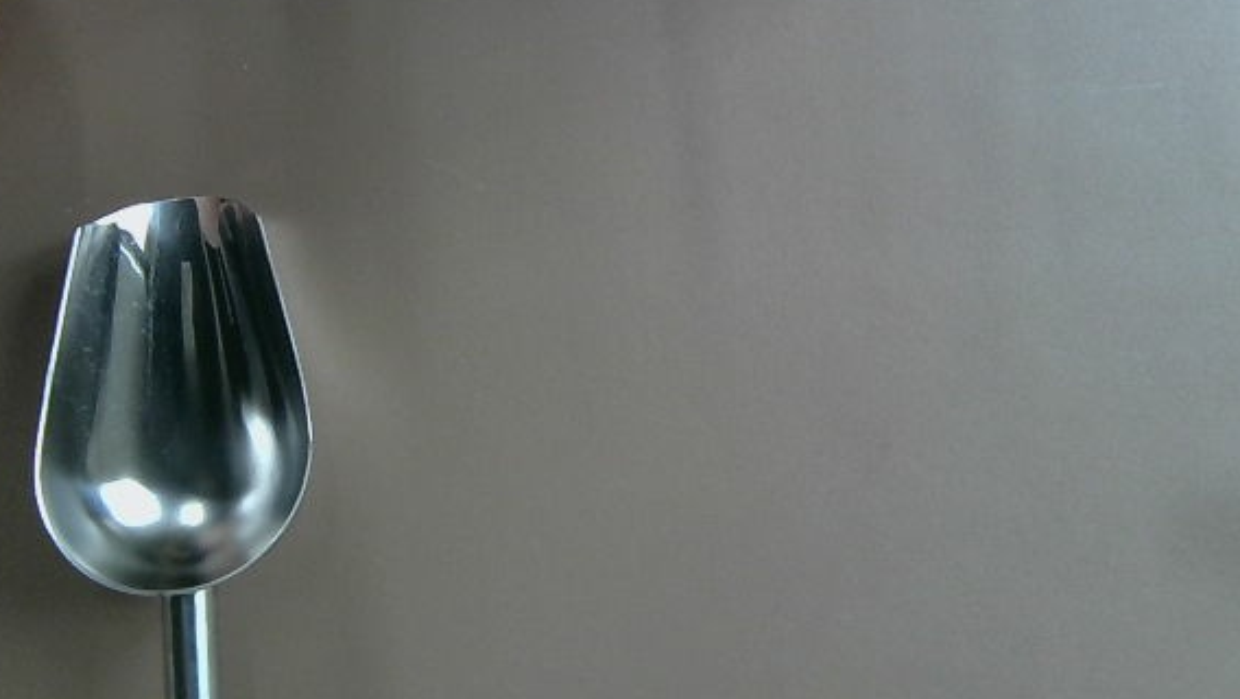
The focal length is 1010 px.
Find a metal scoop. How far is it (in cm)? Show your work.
Pixel: (171, 472)
Endpoints: (36, 478), (291, 515)
Span in pixels = sqrt((291 - 36)**2 + (515 - 478)**2) = 258 px
Physical span ~ 8.9 cm
Distance from the camera = focal length * physical span / span in pixels = 1010 * 8.9 / 258 = 34.8 cm
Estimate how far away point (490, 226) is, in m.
0.401
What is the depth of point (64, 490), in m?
0.356
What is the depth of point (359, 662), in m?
0.394
